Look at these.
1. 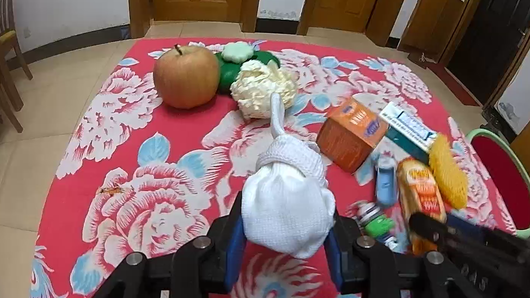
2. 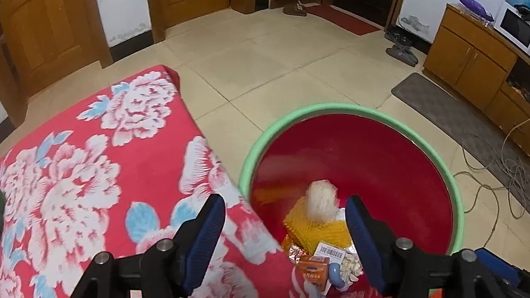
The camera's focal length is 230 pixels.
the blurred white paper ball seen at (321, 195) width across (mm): 56
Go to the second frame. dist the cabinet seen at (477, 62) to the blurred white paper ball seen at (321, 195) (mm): 1504
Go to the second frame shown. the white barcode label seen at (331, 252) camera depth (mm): 341
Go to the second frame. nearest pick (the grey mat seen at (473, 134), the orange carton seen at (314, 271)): orange carton
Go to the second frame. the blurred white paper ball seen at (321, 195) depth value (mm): 380
